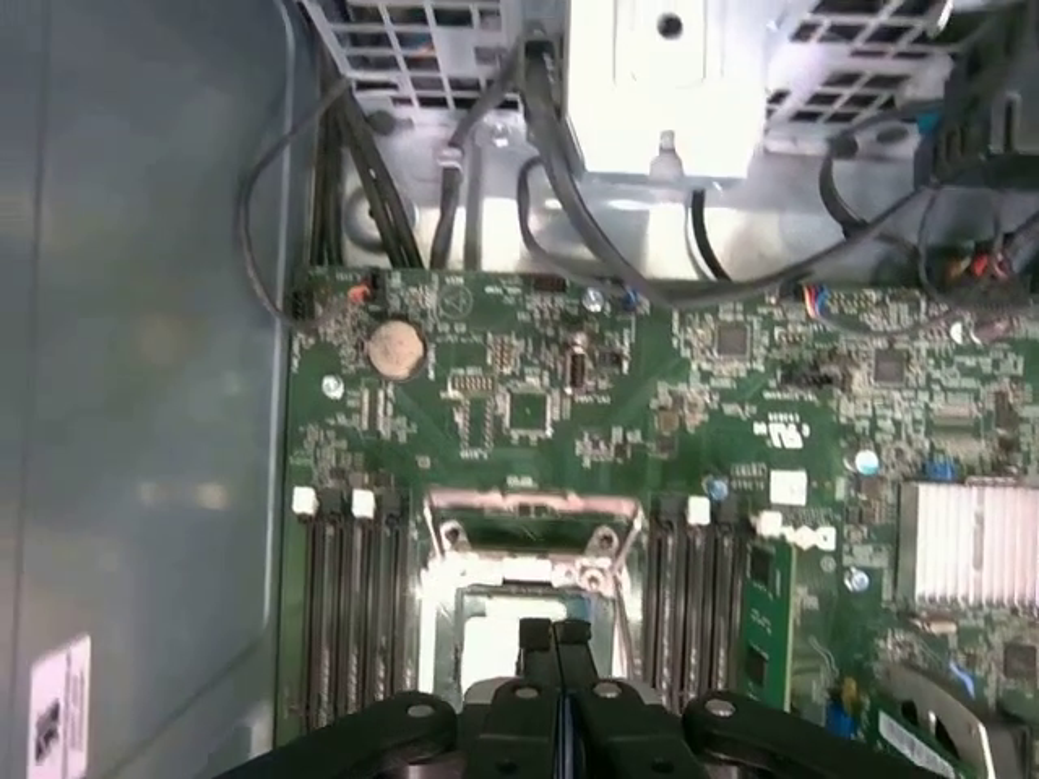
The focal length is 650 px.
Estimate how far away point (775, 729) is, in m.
0.097
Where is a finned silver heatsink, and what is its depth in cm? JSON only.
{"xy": [968, 536], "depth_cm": 22.5}
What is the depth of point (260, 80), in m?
0.206
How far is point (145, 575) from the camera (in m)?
0.154
